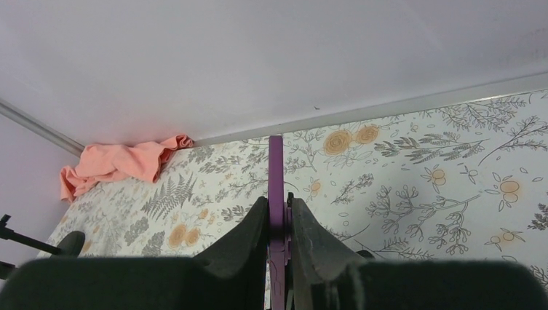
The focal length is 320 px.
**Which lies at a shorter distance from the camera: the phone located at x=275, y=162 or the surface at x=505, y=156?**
The phone located at x=275, y=162

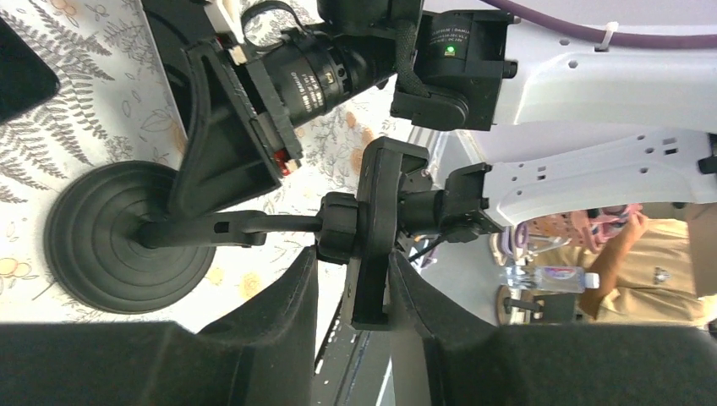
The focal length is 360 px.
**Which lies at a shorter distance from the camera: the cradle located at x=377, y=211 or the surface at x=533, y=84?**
The cradle located at x=377, y=211

